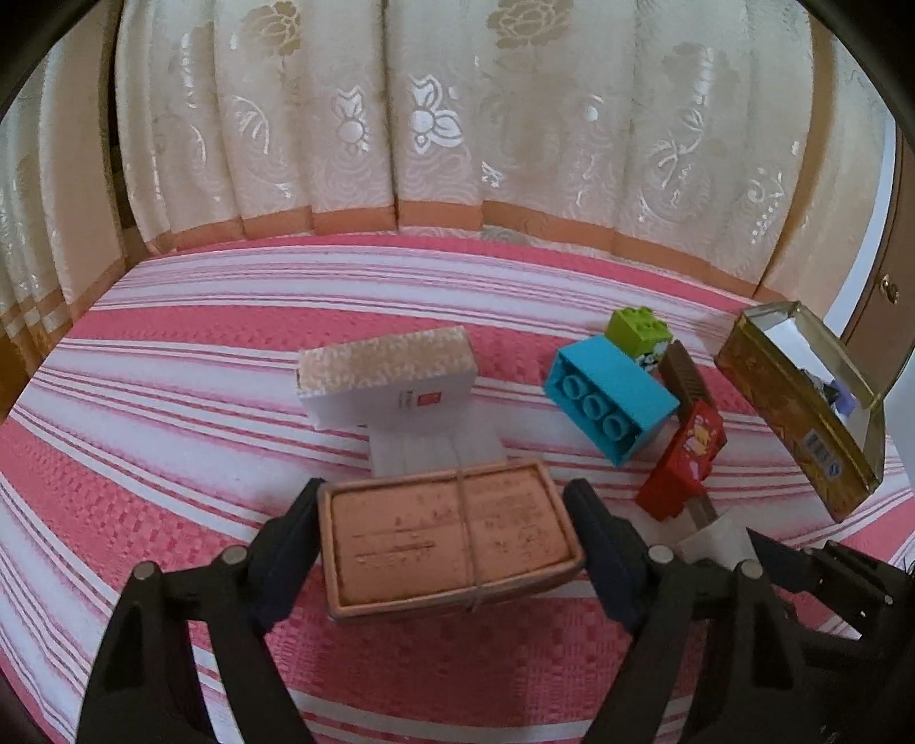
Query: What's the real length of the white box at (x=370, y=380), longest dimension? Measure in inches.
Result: Best guess, 2.9in.
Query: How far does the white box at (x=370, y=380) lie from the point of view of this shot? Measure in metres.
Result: It's roughly 0.138m from the lens.
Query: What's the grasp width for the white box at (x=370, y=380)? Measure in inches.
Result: About 1.4in.
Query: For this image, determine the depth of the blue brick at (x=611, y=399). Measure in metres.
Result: The depth is 0.152m.
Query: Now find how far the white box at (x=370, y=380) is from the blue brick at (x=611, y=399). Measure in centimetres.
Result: That's roughly 10.9cm.
